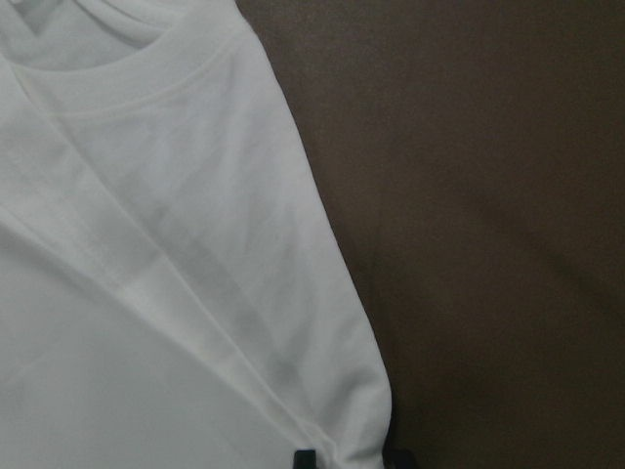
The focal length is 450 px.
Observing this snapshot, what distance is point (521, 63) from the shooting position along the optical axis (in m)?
0.166

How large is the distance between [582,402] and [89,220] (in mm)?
195

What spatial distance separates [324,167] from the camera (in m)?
0.175

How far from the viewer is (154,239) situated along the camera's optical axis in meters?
0.181

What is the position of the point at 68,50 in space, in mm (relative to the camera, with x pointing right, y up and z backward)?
(-110, 82, -201)

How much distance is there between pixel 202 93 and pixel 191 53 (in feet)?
0.062

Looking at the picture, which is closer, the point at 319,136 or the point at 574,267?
the point at 574,267

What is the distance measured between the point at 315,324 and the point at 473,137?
0.089m

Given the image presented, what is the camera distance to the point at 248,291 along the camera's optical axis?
17.1 centimetres

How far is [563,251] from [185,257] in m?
0.138

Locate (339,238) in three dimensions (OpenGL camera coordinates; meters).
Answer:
(0.010, -0.002, -0.170)

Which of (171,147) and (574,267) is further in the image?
(171,147)

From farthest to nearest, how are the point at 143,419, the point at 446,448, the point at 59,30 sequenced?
the point at 59,30 → the point at 143,419 → the point at 446,448

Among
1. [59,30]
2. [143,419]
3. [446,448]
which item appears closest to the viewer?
[446,448]

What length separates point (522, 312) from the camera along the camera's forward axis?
15.4 centimetres

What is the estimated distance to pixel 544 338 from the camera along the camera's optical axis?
15.2 cm

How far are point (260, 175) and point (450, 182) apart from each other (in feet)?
0.237

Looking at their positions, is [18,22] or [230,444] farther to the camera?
[18,22]

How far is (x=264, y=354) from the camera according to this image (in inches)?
6.55

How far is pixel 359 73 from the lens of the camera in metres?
0.177

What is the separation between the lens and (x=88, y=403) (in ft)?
0.585

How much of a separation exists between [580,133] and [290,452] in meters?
0.152

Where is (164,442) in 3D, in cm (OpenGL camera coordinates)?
(-5.6, -7.9, -17.0)
